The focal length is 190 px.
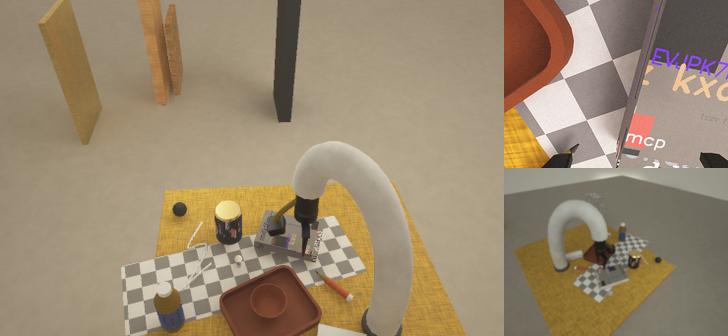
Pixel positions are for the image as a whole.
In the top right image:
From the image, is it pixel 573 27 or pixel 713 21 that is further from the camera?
pixel 573 27

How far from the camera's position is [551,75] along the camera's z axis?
0.375ft

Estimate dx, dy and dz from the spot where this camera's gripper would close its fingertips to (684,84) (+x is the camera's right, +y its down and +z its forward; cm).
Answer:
(2.9, -3.3, 1.8)

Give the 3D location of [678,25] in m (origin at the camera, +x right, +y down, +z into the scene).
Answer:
(0.031, -0.029, 0.095)

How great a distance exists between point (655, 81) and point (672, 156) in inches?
2.24

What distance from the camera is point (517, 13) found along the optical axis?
12.0 cm

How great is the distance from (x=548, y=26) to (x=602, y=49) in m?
0.040

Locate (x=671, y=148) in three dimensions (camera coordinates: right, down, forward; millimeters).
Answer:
(36, 42, 125)

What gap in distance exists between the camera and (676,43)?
0.099 metres

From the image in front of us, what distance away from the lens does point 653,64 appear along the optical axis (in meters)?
0.103

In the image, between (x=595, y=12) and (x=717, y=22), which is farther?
(x=595, y=12)

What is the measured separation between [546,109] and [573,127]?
0.026 meters

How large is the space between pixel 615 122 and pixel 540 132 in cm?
6.4

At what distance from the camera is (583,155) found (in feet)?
0.552

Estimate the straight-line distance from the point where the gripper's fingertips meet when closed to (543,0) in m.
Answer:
0.094

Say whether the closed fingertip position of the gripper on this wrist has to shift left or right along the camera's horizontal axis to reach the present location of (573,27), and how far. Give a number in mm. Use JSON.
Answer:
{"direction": "left", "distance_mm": 37}

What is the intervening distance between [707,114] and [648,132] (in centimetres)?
3.7

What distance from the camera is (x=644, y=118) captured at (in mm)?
116

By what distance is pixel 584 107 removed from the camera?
0.490 ft

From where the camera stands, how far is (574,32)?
0.417 ft

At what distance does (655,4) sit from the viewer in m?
0.112

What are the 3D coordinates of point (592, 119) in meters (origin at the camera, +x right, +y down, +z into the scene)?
(-0.019, 0.029, 0.153)

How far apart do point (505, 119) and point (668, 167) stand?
0.133m
